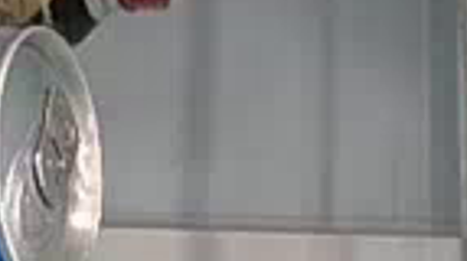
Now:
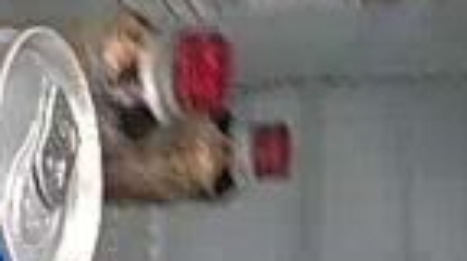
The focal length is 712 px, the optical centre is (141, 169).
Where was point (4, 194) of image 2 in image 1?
moved
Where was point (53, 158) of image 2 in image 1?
moved
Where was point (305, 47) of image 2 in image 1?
out of view
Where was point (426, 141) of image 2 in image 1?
out of view
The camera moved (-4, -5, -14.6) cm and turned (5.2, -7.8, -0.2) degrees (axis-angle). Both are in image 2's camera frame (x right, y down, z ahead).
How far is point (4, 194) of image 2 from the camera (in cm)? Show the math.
Match in image 1: it moved, so can't triangulate
Depth by eye ≈ 12.0 cm
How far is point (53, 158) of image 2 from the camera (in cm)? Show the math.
Match in image 1: it moved, so can't triangulate
Depth by eye ≈ 13.5 cm
